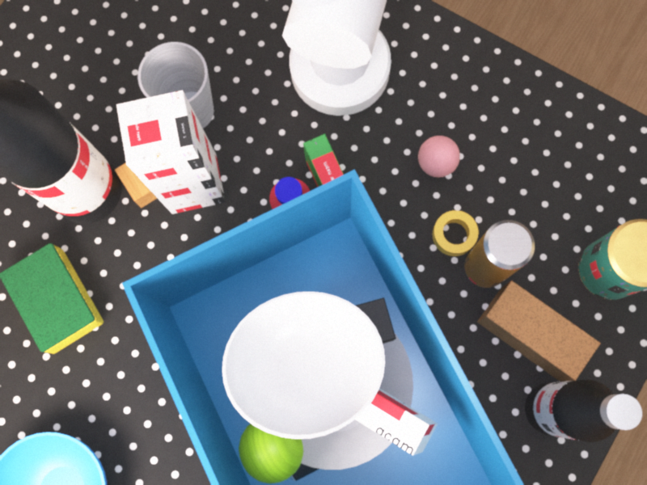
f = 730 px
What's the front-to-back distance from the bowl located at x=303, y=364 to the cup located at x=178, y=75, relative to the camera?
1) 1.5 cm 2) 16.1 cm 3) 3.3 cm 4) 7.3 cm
2
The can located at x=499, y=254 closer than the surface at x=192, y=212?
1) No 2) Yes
2
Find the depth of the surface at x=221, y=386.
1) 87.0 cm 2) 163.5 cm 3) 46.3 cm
1
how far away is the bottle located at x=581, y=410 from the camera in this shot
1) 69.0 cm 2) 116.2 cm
1
